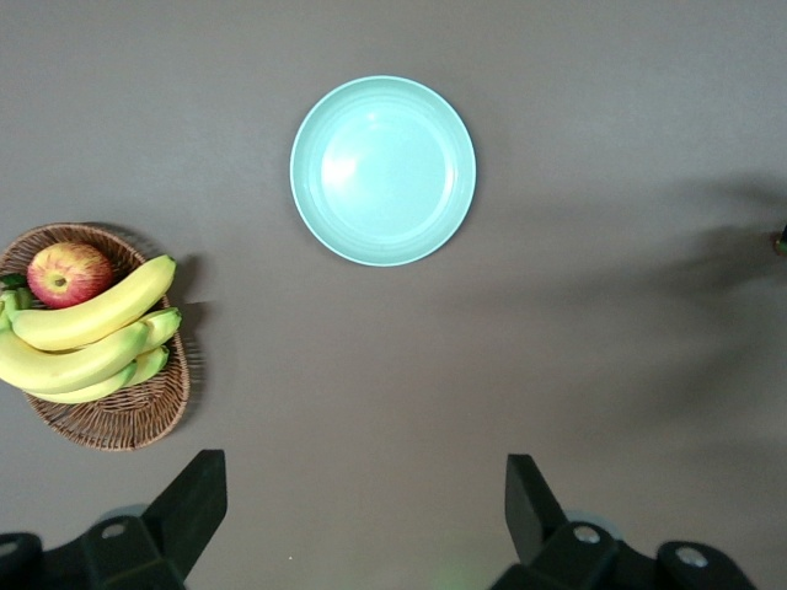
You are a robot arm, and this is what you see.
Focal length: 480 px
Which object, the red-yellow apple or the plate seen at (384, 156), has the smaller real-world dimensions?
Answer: The red-yellow apple
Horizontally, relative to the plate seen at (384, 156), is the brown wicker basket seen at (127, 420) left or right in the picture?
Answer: Left
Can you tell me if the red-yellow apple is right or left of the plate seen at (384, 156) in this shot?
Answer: Left
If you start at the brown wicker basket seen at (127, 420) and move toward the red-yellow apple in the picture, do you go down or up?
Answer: Up
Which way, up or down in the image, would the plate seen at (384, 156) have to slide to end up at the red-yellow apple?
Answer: Down
